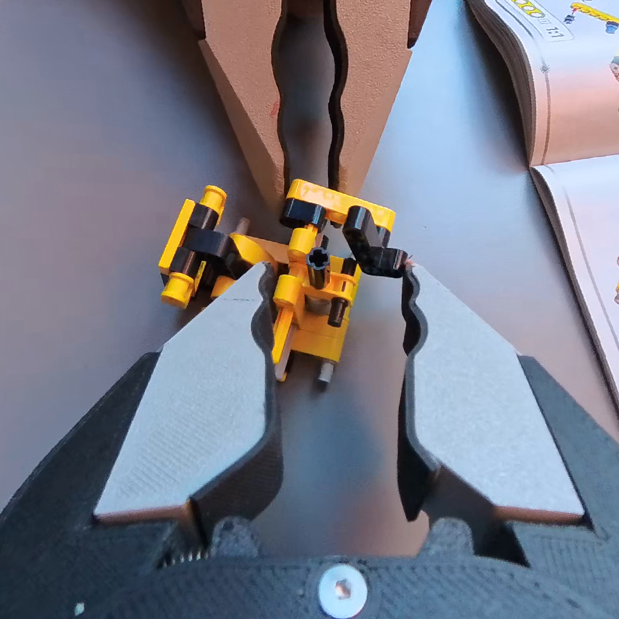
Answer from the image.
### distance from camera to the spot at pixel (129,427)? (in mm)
Maybe 78 mm.

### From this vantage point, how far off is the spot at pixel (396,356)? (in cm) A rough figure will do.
16 cm or so.

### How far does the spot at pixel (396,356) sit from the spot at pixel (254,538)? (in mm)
It's about 106 mm.

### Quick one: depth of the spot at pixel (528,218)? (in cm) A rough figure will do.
Its depth is about 17 cm.

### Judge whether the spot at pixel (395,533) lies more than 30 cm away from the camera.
Nope

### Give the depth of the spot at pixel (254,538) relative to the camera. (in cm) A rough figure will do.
6 cm.

